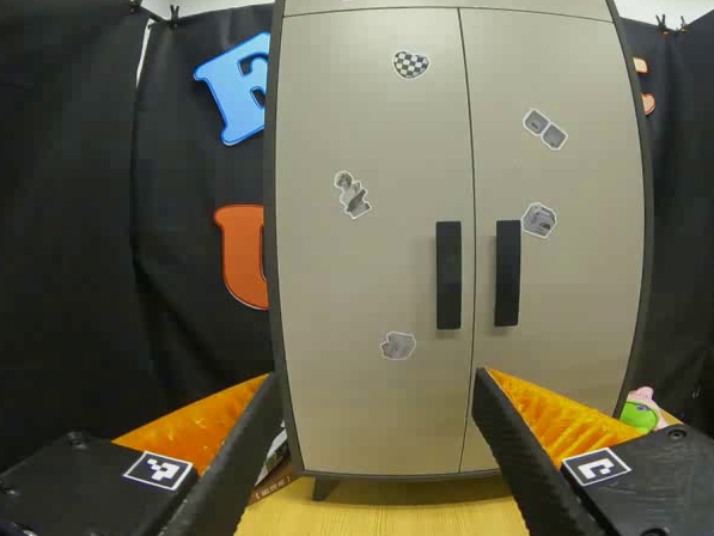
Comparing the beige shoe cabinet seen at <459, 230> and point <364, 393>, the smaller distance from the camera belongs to the beige shoe cabinet seen at <459, 230>.
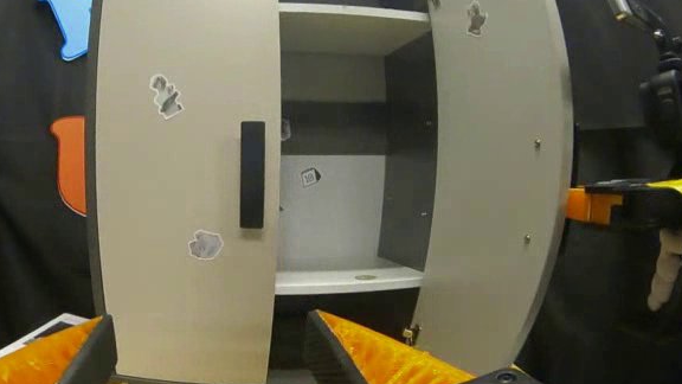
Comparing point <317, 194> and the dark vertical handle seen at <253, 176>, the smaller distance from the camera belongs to the dark vertical handle seen at <253, 176>.
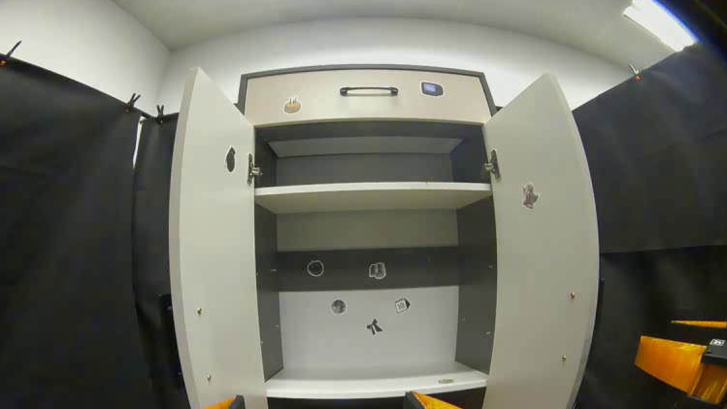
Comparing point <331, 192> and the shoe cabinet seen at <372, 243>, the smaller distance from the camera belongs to point <331, 192>.
